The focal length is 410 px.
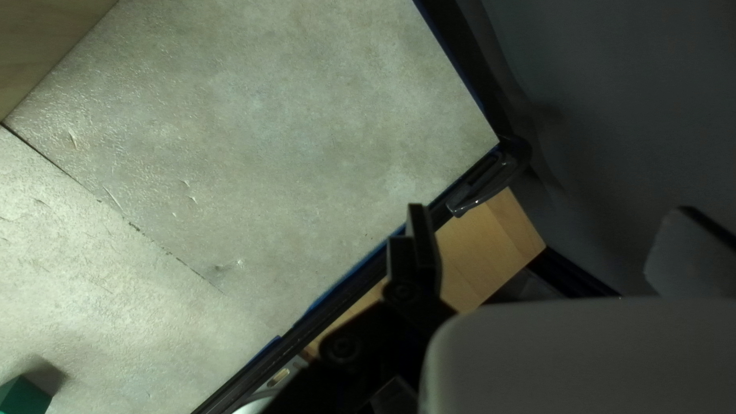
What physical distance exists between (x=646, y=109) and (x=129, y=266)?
0.456m

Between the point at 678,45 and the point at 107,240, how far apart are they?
45.6cm

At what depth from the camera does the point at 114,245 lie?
0.350 meters

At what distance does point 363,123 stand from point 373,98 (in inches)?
0.92

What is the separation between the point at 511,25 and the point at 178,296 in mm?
411

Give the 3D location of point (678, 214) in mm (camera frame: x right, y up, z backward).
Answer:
(104, -2, -136)

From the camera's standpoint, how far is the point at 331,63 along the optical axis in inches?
13.69

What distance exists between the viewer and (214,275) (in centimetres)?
38.5

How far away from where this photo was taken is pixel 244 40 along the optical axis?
323 millimetres

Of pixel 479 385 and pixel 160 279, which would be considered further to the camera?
pixel 160 279

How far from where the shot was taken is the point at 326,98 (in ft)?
1.172

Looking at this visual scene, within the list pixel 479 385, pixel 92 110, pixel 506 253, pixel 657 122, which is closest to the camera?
pixel 479 385

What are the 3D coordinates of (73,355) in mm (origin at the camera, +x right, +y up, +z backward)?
(-269, -134, -373)

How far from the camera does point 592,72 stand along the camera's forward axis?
0.354m

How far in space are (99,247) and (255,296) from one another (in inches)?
5.57

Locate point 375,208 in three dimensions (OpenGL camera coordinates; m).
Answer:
(0.009, 0.000, -0.409)

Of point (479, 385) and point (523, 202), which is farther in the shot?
point (523, 202)

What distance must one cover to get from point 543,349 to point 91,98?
35.2 centimetres

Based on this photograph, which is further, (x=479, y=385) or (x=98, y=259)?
(x=98, y=259)

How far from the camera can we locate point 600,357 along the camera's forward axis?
69 millimetres

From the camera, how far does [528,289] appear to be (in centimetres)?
73.0

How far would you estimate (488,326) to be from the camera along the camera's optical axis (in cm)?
7.6

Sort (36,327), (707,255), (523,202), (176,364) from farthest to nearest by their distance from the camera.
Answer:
(523,202) → (176,364) → (36,327) → (707,255)
